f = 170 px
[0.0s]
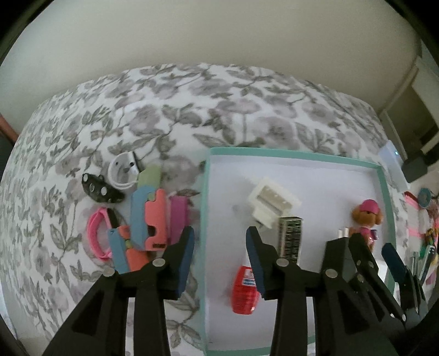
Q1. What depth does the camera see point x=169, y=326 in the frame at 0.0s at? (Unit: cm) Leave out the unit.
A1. 13.9

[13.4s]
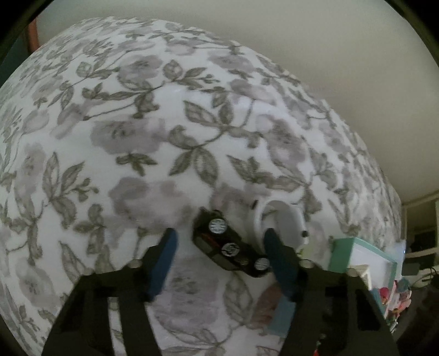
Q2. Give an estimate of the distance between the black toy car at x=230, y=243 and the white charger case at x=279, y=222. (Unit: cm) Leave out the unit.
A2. 6.5

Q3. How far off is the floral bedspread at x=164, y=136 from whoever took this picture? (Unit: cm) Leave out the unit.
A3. 14.3

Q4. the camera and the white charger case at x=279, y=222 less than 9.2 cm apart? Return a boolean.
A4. false

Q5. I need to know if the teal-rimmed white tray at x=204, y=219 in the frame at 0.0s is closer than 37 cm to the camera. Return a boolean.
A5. true

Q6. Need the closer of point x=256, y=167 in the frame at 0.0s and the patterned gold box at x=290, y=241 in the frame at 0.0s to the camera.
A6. patterned gold box at x=290, y=241 in the frame at 0.0s

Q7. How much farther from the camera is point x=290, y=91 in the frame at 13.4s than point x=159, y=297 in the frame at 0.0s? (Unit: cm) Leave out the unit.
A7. 16.9

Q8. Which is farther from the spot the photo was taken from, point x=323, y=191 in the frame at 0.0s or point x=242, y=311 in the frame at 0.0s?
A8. point x=323, y=191 in the frame at 0.0s

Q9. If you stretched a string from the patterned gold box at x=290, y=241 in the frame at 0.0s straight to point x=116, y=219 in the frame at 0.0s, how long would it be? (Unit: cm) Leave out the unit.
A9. 20.2

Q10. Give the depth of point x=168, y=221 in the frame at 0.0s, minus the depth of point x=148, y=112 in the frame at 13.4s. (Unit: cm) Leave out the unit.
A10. 3.5

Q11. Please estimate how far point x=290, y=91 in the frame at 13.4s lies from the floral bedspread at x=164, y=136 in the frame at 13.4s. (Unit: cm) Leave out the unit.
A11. 21.8

